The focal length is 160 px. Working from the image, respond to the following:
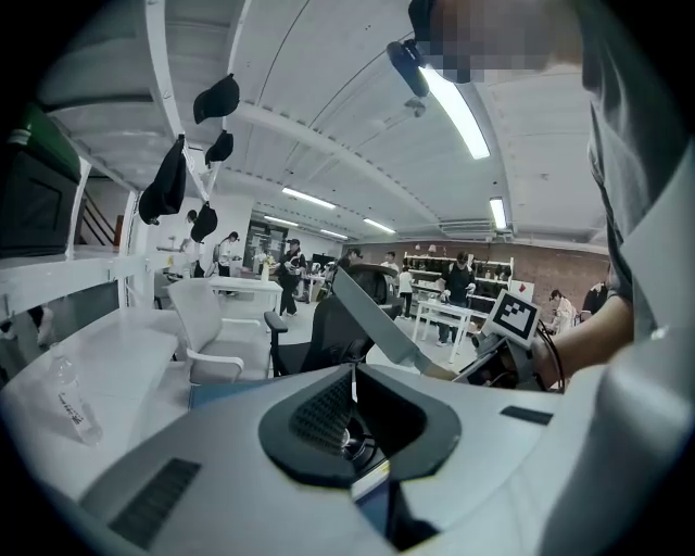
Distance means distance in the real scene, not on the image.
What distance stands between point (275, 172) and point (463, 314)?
421.5cm

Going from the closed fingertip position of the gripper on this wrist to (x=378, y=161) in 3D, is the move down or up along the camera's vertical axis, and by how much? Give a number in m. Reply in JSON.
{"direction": "up", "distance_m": 1.958}

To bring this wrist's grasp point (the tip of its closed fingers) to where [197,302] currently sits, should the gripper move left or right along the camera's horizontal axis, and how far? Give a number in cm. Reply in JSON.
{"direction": "left", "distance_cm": 89.4}

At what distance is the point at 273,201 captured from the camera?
4.260 meters

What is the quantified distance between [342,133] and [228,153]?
1.729 metres

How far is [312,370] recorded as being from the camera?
27.63 inches

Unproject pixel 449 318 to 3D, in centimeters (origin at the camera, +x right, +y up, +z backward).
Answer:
(162.4, -62.6, -241.5)

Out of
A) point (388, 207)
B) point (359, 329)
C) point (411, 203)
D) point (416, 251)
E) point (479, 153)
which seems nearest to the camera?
point (359, 329)

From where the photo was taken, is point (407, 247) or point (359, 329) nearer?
point (359, 329)

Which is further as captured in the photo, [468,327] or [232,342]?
[468,327]

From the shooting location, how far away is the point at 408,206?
350.5 cm

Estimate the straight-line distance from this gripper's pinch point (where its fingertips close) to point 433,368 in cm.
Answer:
16.3

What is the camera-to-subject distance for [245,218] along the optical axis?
403.2 cm

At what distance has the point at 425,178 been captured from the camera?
8.012 ft

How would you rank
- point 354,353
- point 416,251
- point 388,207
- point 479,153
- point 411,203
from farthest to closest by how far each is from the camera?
point 416,251 > point 388,207 > point 411,203 > point 479,153 > point 354,353

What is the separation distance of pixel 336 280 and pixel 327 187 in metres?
3.692

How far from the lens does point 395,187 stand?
2770 millimetres

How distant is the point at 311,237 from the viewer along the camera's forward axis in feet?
15.792

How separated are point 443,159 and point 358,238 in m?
3.250

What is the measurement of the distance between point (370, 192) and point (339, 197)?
850 mm

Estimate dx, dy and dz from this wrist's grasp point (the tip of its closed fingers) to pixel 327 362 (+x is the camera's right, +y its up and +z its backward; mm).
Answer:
(-116, -344, -635)

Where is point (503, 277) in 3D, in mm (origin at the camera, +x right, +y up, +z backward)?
(3348, 67, -2812)

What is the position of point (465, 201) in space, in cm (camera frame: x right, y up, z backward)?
(234.9, 161.2, -274.7)

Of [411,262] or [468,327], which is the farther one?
[411,262]

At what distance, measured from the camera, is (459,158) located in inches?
67.20

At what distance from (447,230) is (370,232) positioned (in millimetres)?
2130

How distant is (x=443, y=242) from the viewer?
4.119 metres
